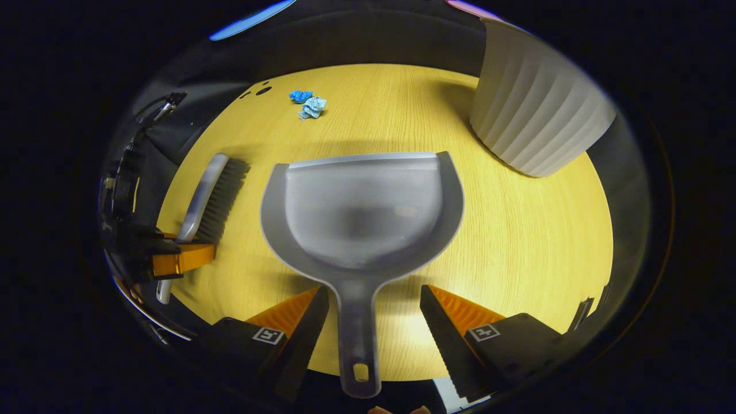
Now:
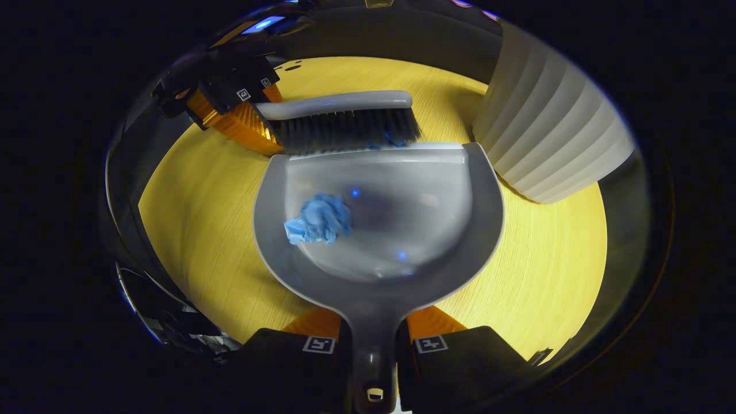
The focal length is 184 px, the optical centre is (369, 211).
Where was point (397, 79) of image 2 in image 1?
[387, 87]
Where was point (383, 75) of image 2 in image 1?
[372, 84]
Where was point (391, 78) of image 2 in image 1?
[381, 87]
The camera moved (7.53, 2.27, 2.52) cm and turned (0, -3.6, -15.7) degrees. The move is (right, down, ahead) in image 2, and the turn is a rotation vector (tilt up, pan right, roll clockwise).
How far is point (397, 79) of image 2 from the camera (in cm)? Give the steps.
Same point in image 1: (387, 87)
Lens distortion: too large to triangulate
Depth by eye ~ 25.6 cm
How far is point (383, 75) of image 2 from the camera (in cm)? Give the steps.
Same point in image 1: (372, 84)
Lens distortion: too large to triangulate
Depth by eye ~ 26.6 cm
